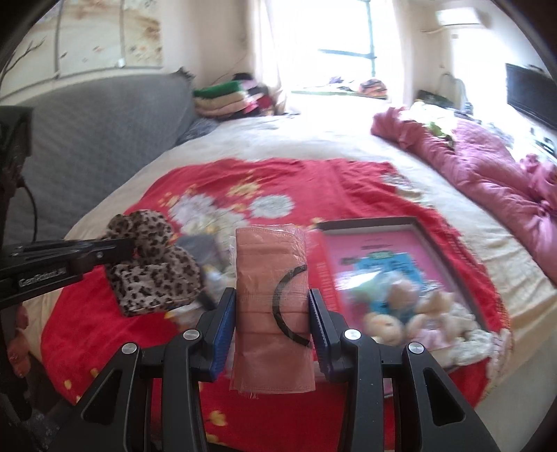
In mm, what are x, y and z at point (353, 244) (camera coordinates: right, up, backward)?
(146, -11, -378)

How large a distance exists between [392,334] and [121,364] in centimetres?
25.0

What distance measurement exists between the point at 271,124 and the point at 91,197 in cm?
122.6

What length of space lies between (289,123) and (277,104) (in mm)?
1251

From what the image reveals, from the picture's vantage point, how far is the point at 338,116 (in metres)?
2.41

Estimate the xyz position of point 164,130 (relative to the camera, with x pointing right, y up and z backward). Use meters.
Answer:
(-0.713, 0.702, -1.137)

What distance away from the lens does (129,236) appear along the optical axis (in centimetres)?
15.6

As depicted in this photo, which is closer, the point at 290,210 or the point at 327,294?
the point at 327,294

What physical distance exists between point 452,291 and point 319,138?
3.164 ft

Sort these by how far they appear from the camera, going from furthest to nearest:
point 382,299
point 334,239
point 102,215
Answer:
point 102,215
point 334,239
point 382,299

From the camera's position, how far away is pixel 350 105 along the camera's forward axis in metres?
2.42

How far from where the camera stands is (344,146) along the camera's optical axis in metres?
0.87

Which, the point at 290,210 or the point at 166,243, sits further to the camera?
the point at 290,210

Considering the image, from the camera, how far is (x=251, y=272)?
0.370 feet

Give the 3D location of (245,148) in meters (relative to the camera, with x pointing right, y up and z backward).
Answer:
(-0.130, 0.408, -0.918)

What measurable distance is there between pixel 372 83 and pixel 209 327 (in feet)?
11.03

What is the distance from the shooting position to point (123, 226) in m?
0.16

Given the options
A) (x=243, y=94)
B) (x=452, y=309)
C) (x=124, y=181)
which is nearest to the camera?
(x=452, y=309)

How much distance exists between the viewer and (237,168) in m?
0.68

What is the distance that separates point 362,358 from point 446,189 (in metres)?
0.79

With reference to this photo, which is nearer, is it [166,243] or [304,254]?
[304,254]

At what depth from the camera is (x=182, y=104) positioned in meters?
1.34

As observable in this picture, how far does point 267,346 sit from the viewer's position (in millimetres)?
97
